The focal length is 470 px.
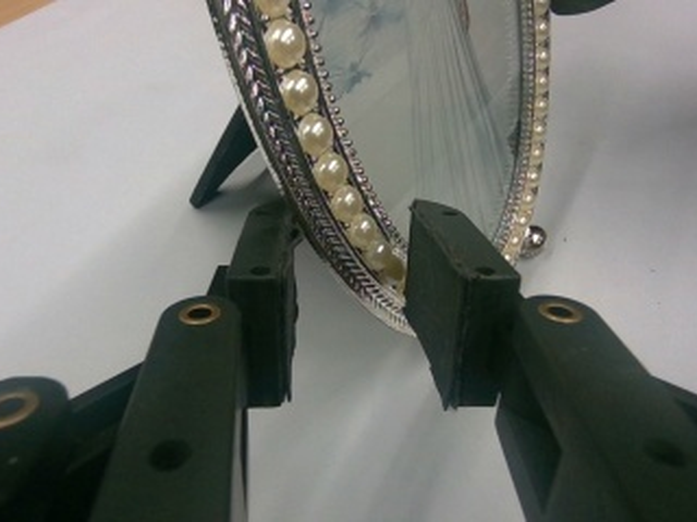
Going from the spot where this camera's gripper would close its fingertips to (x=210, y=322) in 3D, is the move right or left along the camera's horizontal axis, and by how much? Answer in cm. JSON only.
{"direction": "left", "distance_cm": 2.5}

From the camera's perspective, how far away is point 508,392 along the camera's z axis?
0.079m

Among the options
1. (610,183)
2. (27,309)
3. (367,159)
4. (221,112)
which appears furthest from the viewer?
(221,112)

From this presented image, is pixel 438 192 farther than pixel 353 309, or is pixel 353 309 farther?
pixel 353 309

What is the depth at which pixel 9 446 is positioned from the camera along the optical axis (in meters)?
0.050

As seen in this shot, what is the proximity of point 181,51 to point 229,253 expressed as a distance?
180 millimetres

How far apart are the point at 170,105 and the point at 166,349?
22.5 centimetres

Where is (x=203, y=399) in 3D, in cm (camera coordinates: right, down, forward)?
(-1.8, 1.7, 5.8)

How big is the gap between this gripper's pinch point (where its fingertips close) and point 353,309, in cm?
6.0

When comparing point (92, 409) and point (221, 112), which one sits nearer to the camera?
point (92, 409)

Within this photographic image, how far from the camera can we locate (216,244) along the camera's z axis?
189 millimetres

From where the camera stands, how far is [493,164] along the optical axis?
0.512 ft

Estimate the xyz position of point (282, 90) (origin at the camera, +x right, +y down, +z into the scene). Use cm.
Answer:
(-1.2, -3.0, 8.1)

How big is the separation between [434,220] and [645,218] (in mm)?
151

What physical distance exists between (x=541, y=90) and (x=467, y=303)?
110 mm

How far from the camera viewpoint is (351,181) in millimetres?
93

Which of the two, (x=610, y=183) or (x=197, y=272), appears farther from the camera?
(x=610, y=183)

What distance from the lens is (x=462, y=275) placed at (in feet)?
0.258

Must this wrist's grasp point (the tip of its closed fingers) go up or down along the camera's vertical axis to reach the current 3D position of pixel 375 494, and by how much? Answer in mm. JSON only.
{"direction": "down", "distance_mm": 60}

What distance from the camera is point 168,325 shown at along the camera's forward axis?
0.071m

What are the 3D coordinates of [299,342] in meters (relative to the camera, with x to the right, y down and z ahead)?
(-0.017, 0.028, 0.162)

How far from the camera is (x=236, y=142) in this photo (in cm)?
18.3

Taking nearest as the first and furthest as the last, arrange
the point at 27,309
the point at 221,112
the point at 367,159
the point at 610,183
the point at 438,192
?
1. the point at 367,159
2. the point at 438,192
3. the point at 27,309
4. the point at 610,183
5. the point at 221,112

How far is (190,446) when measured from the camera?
0.051 meters

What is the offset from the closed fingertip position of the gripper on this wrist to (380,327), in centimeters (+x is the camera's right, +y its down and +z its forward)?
(0.7, 1.7, 5.5)

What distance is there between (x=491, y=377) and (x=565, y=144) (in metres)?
0.188

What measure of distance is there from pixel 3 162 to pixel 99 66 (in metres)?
0.096
